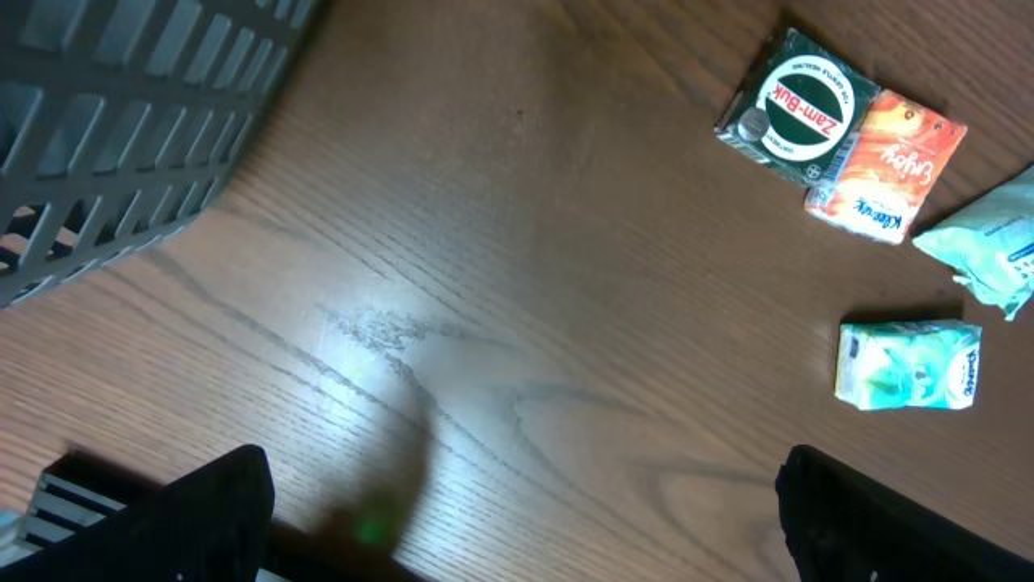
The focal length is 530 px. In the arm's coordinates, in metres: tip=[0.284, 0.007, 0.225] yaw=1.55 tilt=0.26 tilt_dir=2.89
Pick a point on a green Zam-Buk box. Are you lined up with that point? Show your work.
Green Zam-Buk box: pixel (802, 99)
Where the gripper would land: (496, 269)
Offset right in the image ≈ 0.167 m
Offset up in the image ≈ 0.100 m
Image right, in the arm's axes = (cos(yaw), sin(yaw)) = (cos(1.55), sin(1.55)) = (0.021, 1.000)
Image up, in the arm's axes = (-sin(yaw), cos(yaw)) = (-1.000, 0.021)
Move = offset right * image right + offset up * image up = 0.167 * (0.021, 1.000) + 0.100 * (-1.000, 0.021) = (-0.096, 0.169) m
Target = tip + move = (0.284, 0.007) + (-0.096, 0.169) = (0.188, 0.176) m
Length of the move = sqrt((-0.096)^2 + 0.169^2) = 0.194 m
Lined up (within 0.02 m)? 0.194 >= 0.02, so no
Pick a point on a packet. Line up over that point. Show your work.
Packet: pixel (907, 362)
Where the gripper would land: (496, 269)
Offset right in the image ≈ 0.251 m
Offset up in the image ≈ -0.051 m
Image right, in the arm's axes = (cos(yaw), sin(yaw)) = (cos(1.55), sin(1.55)) = (0.021, 1.000)
Image up, in the arm's axes = (-sin(yaw), cos(yaw)) = (-1.000, 0.021)
Move = offset right * image right + offset up * image up = 0.251 * (0.021, 1.000) + (-0.051) * (-1.000, 0.021) = (0.056, 0.250) m
Target = tip + move = (0.284, 0.007) + (0.056, 0.250) = (0.340, 0.257) m
Length of the move = sqrt(0.056^2 + 0.250^2) = 0.256 m
Already lined up (within 0.02 m)? 0.256 >= 0.02, so no
